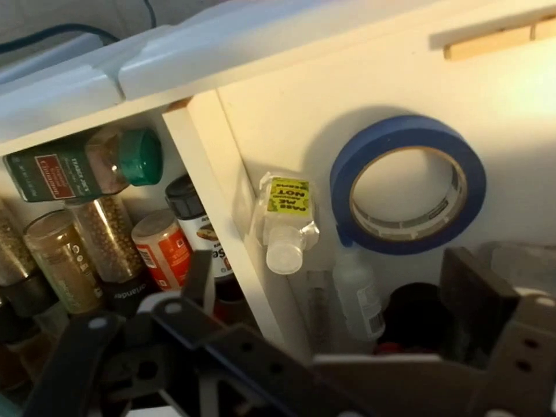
> Tell me the distance from the camera to point (x=392, y=127).
(A) 16.3 cm (B) 29.5 cm
B
> How far is point (x=518, y=242) located from point (x=4, y=198)?
(A) 43.9 cm (B) 13.9 cm (C) 24.7 cm (D) 78.0 cm
A
> Camera-to-point (x=406, y=194) range?
(A) 34.1 cm (B) 7.0 cm (C) 15.5 cm
A
> Where along the depth axis is point (x=282, y=330), counting from the camera?
(A) 19.6 cm (B) 99.7 cm (C) 58.0 cm (D) 33.7 cm
D
> Looking at this photo, would you say point (x=177, y=116) is nearer to the camera than point (x=4, y=198)?
(A) Yes (B) No
A
> Please give distance of point (x=552, y=237) from point (x=282, y=330).
(A) 13.5 cm (B) 22.7 cm
B
> what is distance of point (x=518, y=242) to the camera
(A) 18.3 cm (B) 138.6 cm (C) 36.0 cm (D) 70.6 cm
C
> If I drew a straight line from point (x=392, y=127) to point (x=177, y=116), how long would it be?
(A) 24.1 cm (B) 14.5 cm (C) 8.7 cm (D) 5.3 cm
B
